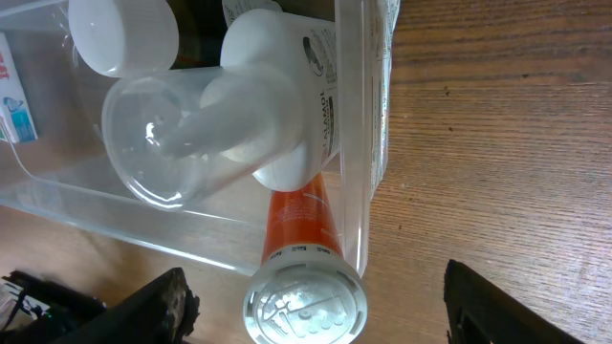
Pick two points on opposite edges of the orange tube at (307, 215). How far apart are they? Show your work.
Actual size ~ 2.4 cm
Edges: (267, 219), (330, 214)
Apparent size = sqrt((330 - 267)**2 + (219 - 214)**2) = 63 px
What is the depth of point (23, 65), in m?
0.33
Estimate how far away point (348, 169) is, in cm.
9.9
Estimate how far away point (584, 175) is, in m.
0.15
